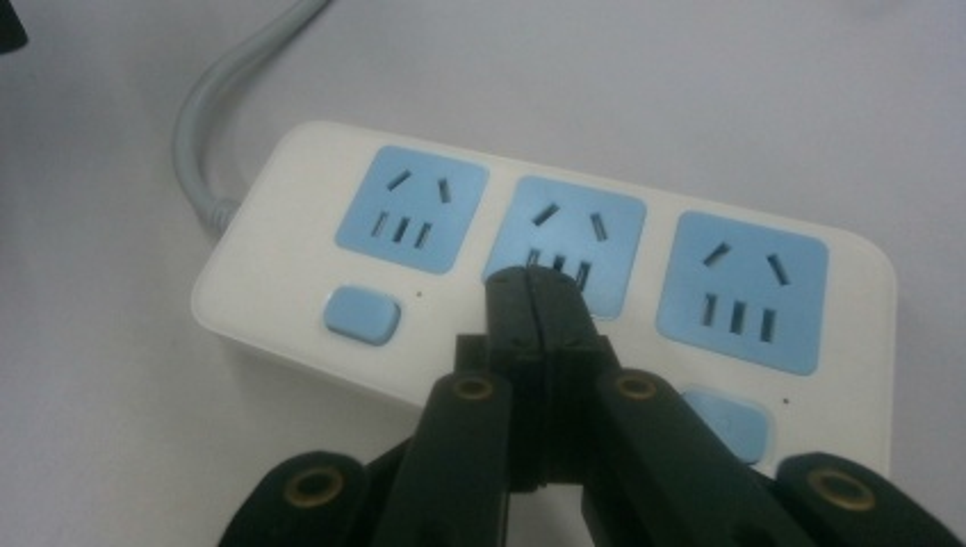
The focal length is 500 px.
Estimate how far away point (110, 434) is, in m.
0.148
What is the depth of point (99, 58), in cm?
21.7
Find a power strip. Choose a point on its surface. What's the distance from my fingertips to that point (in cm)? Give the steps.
Where the fingertips would meet: pixel (521, 311), depth ≈ 11.2 cm
Power strip: pixel (739, 297), depth ≈ 11.1 cm
Ahead = object depth − fingertip depth = 11.1 − 11.2 = -0.1 cm
Right of the fingertips ≈ 4.9 cm
Down from the fingertips ≈ -0.3 cm
Distance = √(ahead² + right² + down²) = √((-0.1)² + 4.9² + (-0.3)²) = 4.9 cm
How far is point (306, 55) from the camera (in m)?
0.202
